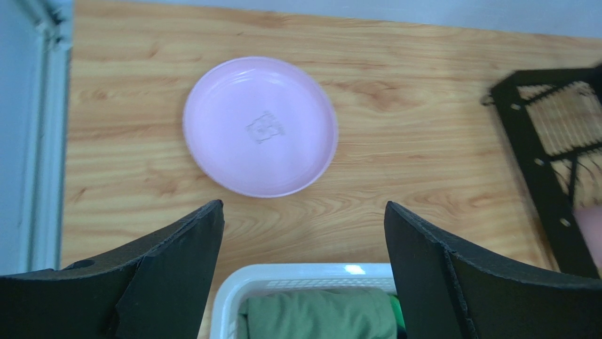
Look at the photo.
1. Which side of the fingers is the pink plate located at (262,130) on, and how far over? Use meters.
0.060 m left.
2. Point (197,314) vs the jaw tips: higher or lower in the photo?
In the photo, point (197,314) appears lower than the jaw tips.
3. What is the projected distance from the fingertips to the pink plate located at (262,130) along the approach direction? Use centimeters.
I'd say 23.0 cm.
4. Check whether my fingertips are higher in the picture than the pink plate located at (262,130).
No.
